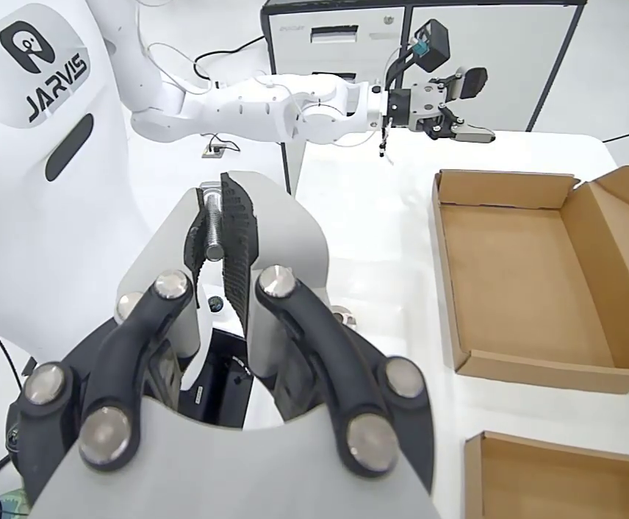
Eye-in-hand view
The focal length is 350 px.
(1) What's the additional depth of the spot at x=192, y=4 compared with the spot at x=363, y=6?
A) 131.0 centimetres
B) 56.9 centimetres
C) 198.7 centimetres
D) 86.3 centimetres
Solution: C
(2) From the camera's point of view, is the spot at x=270, y=33 or the spot at x=36, y=127 farther away?
A) the spot at x=270, y=33
B) the spot at x=36, y=127
Solution: A
(3) distance from camera to the spot at x=327, y=409?
A) 7.0 centimetres
B) 3.3 centimetres
Solution: A
(4) What is the distance between the camera and the spot at x=330, y=140?
A) 27.0 centimetres
B) 56.0 centimetres
C) 241.0 centimetres
D) 116.2 centimetres
Solution: B
(5) Estimate how far from the lens the spot at x=455, y=279 is.
A) 59.8 centimetres
B) 210.9 centimetres
C) 396.3 centimetres
D) 112.3 centimetres
Solution: A
(6) Please give distance of the spot at x=270, y=33 from the spot at x=455, y=279.
A) 47.8 centimetres
B) 174.0 centimetres
C) 73.5 centimetres
D) 113.1 centimetres
Solution: C
